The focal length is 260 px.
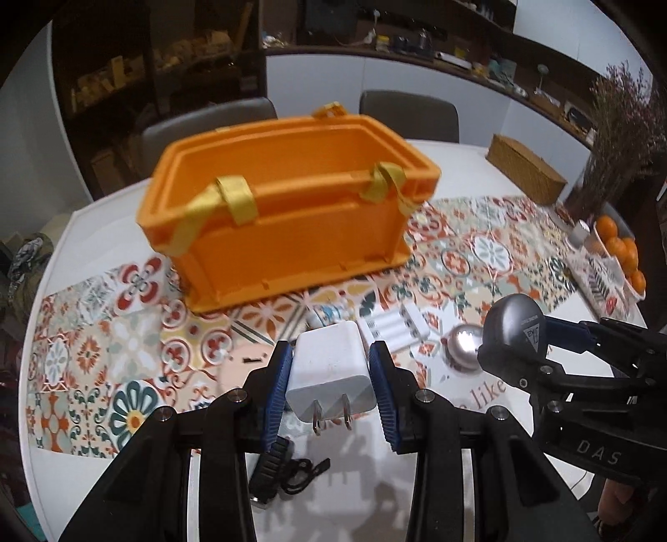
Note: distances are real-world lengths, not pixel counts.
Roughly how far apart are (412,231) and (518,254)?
222 mm

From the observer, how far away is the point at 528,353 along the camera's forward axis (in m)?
0.10

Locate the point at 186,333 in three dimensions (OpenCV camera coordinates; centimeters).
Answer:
(-16.9, 5.8, 26.2)

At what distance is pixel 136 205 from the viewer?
411 mm

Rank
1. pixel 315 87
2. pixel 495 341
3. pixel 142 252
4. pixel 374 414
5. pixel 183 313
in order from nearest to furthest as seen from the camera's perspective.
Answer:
pixel 495 341 < pixel 374 414 < pixel 183 313 < pixel 142 252 < pixel 315 87

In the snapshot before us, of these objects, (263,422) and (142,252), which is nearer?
(263,422)

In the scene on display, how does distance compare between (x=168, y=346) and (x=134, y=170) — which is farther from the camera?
(x=134, y=170)

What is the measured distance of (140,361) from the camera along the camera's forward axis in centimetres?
23.4

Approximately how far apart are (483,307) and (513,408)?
0.15 metres

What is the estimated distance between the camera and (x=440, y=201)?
0.45 meters

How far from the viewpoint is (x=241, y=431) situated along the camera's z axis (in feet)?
0.21

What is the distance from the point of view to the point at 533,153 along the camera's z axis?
566 mm

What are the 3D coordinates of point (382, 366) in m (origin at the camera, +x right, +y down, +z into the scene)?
(0.020, 0.032, 0.096)

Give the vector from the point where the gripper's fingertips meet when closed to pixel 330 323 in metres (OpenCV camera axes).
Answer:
(0.000, 0.007, 0.137)

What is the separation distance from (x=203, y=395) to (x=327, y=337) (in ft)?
0.61

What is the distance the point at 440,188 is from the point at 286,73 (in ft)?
2.29

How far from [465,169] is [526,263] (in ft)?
1.10

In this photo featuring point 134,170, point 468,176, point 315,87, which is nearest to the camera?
point 468,176

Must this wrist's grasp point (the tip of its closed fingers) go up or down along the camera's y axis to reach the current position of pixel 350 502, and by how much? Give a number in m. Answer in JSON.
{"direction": "down", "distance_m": 0.166}

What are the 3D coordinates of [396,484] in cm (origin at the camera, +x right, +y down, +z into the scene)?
(6.2, 19.1, 18.2)

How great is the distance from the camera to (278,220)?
20.9cm

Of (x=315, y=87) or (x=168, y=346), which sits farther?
(x=315, y=87)

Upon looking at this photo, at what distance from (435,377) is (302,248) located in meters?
0.20

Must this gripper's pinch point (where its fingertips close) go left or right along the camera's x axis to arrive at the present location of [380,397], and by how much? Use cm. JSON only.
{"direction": "right", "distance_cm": 1.9}

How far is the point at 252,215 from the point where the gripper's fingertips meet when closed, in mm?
123

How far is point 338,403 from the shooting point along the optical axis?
0.332 ft

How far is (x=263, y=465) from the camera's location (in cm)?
16.8
